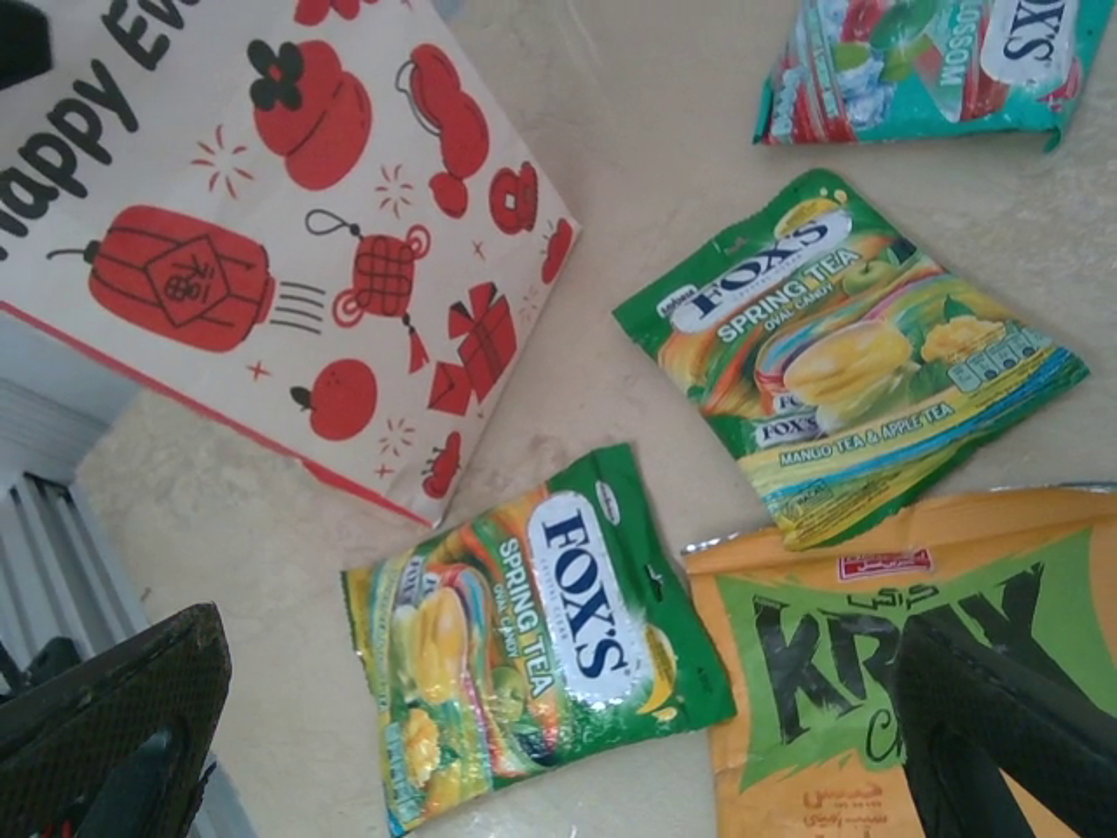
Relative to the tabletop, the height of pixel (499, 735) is 2.6 cm.
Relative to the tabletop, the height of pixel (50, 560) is 0.0 cm.
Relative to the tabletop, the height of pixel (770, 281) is 2.5 cm.
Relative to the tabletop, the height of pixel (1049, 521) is 1.8 cm.
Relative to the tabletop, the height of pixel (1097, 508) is 1.9 cm.
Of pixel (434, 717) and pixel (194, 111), pixel (434, 717) is lower.
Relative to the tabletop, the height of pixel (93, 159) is 23.4 cm.
